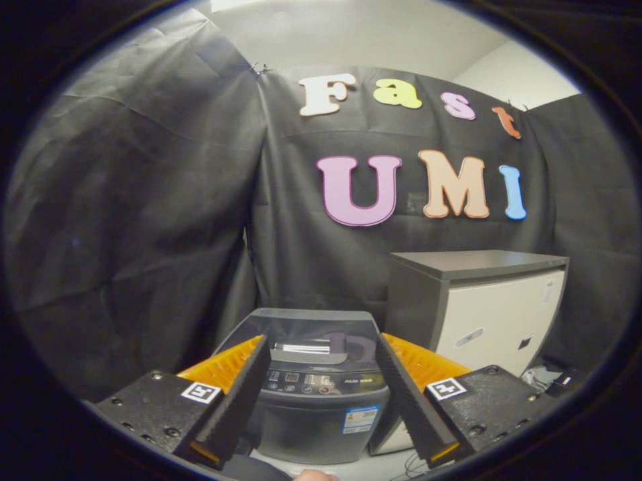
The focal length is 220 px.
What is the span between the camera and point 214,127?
412 millimetres

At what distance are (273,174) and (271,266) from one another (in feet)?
0.749

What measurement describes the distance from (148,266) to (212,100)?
461 mm

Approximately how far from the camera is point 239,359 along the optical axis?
0.104 metres

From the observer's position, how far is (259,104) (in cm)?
44.1

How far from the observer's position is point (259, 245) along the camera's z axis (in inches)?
18.02

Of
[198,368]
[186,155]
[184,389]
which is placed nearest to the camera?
[184,389]

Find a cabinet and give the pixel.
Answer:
[483,314]

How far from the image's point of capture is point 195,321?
40.5 cm

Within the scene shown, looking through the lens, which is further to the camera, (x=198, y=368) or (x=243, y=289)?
(x=243, y=289)

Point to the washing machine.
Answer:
[315,394]

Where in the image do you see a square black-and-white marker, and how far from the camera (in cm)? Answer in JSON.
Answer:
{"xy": [201, 392], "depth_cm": 5.7}

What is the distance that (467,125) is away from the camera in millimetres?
367

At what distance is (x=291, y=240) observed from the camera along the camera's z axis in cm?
45.0

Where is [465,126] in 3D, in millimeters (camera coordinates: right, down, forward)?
(340, -319, 368)

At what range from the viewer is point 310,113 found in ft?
1.370

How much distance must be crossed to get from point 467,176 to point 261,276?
1.675 feet

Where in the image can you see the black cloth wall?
(129, 234)

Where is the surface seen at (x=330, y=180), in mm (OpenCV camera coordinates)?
(19, -140, 425)

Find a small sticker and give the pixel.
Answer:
[359, 419]

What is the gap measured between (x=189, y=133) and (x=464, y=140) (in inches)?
23.75

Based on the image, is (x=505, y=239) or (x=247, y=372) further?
(x=505, y=239)
